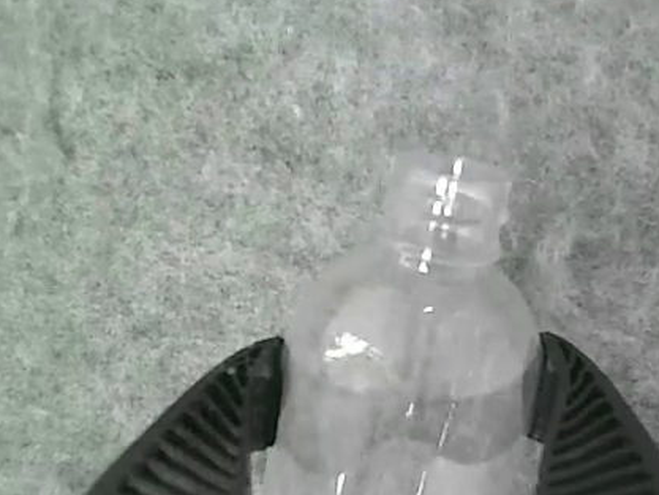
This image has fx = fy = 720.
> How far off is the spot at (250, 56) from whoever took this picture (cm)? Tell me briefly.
Looking through the camera, the spot at (250, 56) is about 16 cm away.
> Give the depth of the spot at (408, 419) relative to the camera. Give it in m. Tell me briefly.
The distance between the lens and the spot at (408, 419) is 0.13 m.
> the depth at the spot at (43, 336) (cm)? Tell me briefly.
From the viewpoint of this photo, the spot at (43, 336) is 16 cm away.
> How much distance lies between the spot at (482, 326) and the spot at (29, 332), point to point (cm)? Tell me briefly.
The spot at (29, 332) lies at a distance from the spot at (482, 326) of about 10 cm.
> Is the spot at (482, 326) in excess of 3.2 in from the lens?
Yep.
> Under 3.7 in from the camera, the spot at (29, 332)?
Nope.
